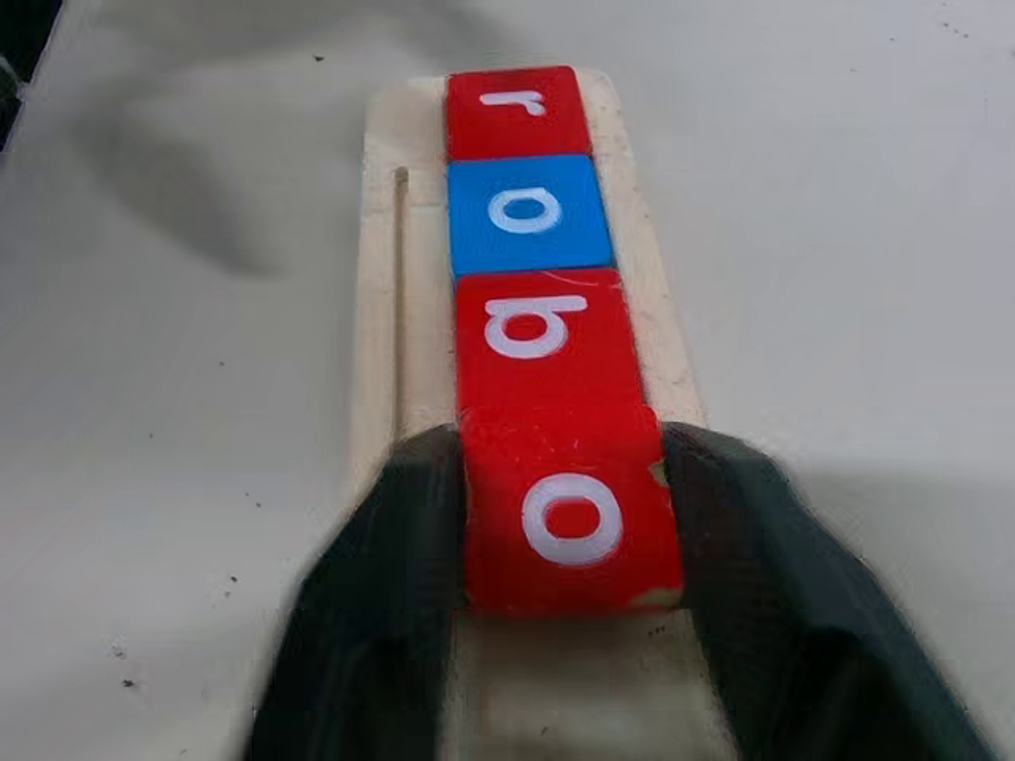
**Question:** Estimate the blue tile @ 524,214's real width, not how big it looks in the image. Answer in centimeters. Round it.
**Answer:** approximately 3 cm

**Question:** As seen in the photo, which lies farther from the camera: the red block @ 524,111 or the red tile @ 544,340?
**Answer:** the red block

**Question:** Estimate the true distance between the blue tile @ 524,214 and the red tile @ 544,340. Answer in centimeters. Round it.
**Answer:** approximately 3 cm

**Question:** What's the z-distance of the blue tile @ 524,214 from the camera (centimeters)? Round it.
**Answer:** approximately 12 cm

